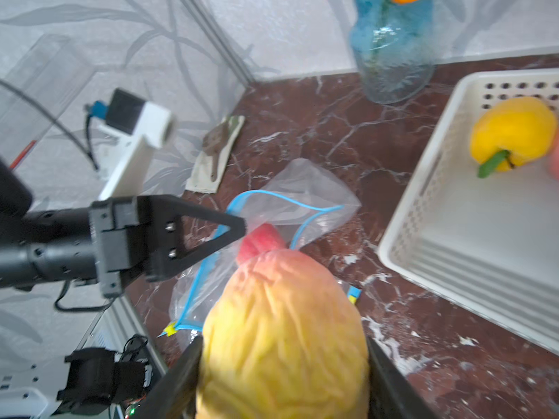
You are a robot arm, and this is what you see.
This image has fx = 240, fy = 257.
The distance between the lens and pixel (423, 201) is 30.1 cm.
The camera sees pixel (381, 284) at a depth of 32.7 cm.
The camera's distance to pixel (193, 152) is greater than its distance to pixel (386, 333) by 46.1 cm.
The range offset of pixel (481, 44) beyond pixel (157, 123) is 20.5 cm.
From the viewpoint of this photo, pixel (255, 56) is 70.8 cm away.
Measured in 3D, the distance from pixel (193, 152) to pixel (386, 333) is 69.7 cm.
